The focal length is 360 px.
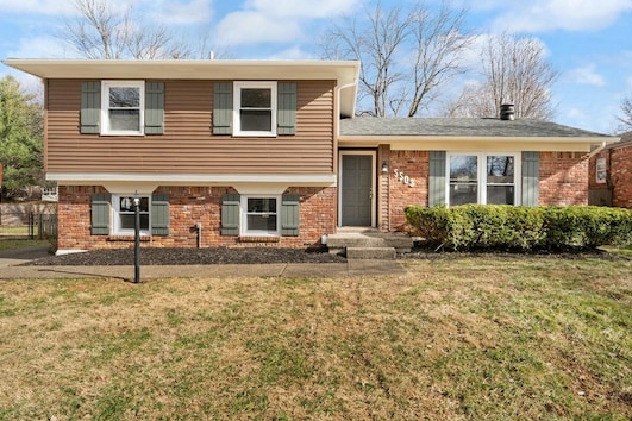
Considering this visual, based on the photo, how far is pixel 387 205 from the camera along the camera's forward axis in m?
9.94

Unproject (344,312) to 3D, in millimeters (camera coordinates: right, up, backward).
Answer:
(367, -1299, -4687)

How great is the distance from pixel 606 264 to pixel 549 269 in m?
1.53

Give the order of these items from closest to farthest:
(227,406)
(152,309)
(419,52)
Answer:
(227,406)
(152,309)
(419,52)

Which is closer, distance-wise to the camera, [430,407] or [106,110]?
[430,407]

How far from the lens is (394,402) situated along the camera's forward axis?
9.71 feet

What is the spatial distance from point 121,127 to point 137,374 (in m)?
7.39

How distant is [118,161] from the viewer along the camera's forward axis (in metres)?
8.87

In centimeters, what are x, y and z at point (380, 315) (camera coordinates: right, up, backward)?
(80, -130, -454)

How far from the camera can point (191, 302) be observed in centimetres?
507

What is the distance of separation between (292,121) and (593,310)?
22.1 feet

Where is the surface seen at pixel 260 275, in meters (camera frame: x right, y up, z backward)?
(-1.00, -1.15, -6.52)

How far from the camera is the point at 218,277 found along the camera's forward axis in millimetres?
6398

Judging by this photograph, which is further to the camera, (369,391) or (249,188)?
(249,188)

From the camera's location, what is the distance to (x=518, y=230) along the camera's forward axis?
8.30 metres

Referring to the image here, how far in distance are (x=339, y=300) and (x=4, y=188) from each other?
2936cm

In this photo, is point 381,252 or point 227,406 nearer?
point 227,406

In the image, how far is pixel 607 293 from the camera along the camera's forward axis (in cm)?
546

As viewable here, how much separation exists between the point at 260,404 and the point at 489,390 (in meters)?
1.94

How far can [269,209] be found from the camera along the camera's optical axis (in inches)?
363

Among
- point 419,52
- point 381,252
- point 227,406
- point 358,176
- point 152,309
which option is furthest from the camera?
point 419,52

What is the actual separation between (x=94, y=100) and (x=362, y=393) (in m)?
9.15

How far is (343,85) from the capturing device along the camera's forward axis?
9380mm
